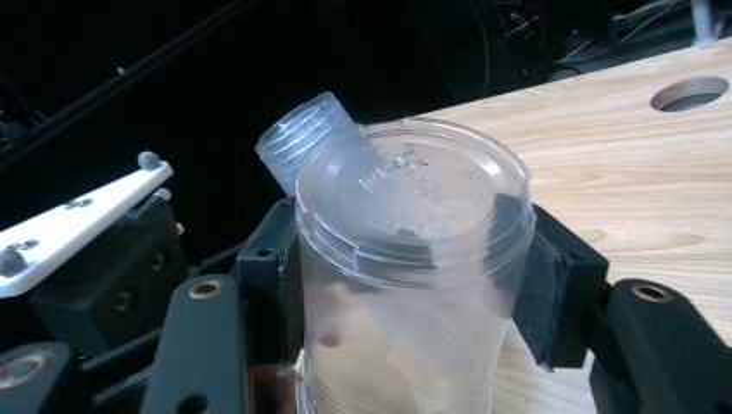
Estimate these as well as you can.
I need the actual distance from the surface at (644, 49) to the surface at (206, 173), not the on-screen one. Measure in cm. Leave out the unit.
172.8
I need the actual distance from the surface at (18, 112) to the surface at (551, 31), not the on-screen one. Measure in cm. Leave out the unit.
204.8
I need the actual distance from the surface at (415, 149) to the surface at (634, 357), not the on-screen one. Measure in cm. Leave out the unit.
5.7
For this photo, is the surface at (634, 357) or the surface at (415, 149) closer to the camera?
surface at (634, 357)
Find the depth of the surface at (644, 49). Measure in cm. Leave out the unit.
150.2
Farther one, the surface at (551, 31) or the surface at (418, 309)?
surface at (551, 31)
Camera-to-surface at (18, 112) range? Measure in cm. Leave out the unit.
91.0
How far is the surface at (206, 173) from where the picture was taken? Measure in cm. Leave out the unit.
108.4
